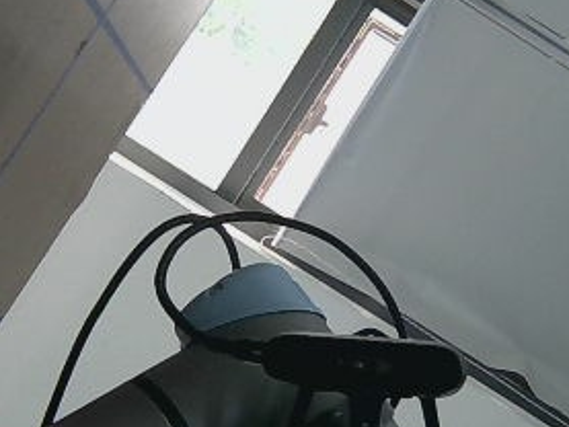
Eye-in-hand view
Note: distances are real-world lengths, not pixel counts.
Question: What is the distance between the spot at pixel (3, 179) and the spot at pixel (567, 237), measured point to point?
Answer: I get 1.94 meters.

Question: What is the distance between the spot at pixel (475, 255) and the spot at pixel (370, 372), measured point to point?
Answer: I get 2.27 meters.

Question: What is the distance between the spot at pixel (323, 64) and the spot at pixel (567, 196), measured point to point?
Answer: I get 0.81 meters.

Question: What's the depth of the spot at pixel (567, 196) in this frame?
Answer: Somewhere near 2.63 meters.

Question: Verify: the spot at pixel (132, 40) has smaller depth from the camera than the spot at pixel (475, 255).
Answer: yes

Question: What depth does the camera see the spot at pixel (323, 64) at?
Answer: Its depth is about 2.84 meters.

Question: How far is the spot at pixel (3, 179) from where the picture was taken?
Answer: Depth: 1.02 meters.

